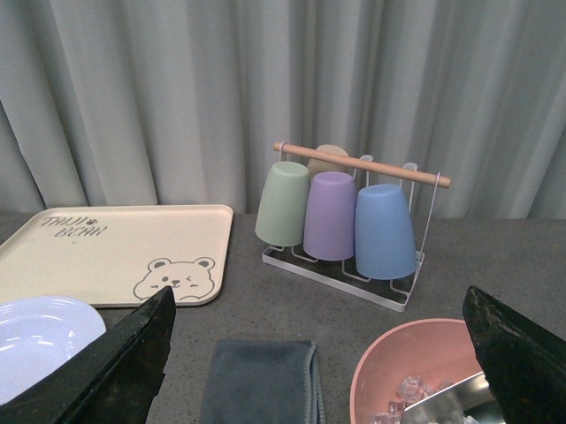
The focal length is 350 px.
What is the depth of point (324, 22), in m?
0.58
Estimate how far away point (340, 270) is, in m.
0.54
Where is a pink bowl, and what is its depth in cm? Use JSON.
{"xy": [433, 349], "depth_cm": 34.0}
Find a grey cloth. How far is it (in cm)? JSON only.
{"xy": [262, 382], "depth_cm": 37.9}
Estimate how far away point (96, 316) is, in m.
0.43
